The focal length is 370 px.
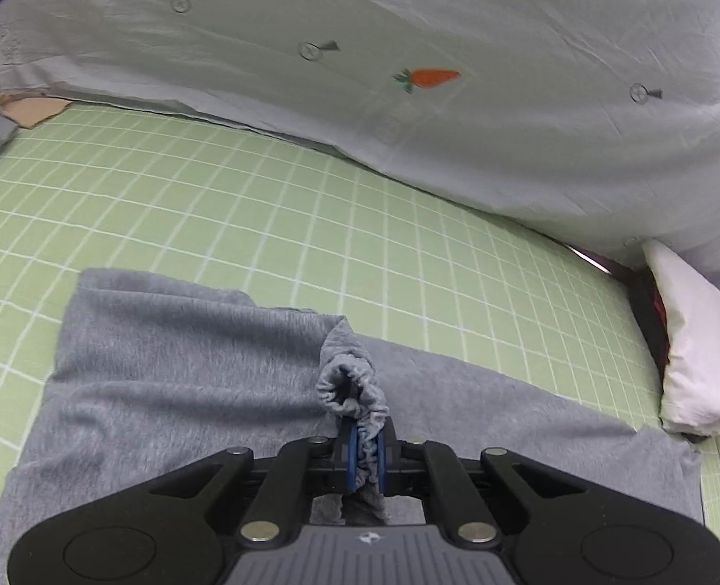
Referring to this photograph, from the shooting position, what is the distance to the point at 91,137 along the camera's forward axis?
329 mm

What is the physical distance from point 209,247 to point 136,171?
0.144m

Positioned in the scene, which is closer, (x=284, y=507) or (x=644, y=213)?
(x=284, y=507)

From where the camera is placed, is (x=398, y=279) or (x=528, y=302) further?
(x=528, y=302)

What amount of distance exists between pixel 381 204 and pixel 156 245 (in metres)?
0.241

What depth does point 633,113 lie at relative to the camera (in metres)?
0.319

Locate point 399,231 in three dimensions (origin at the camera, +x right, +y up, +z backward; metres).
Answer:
(0.040, 0.065, -0.382)

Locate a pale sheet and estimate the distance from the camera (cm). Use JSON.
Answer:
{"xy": [468, 117], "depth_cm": 39.0}

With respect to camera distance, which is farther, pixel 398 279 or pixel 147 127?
pixel 147 127

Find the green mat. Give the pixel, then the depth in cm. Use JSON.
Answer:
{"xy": [271, 216], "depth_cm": 32.6}

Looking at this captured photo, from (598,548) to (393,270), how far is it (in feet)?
0.979

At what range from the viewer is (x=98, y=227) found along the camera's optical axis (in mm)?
251

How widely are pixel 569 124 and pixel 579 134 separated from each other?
0.020m

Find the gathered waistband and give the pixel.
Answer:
(357, 398)

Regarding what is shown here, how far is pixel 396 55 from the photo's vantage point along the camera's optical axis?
34.3 cm

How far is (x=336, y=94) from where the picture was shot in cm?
39.4

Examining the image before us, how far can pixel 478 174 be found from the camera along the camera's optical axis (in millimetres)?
446

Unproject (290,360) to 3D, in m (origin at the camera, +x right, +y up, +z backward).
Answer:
(-0.038, -0.037, -0.198)

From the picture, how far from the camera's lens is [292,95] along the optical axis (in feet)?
1.315

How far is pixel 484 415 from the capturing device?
247 mm
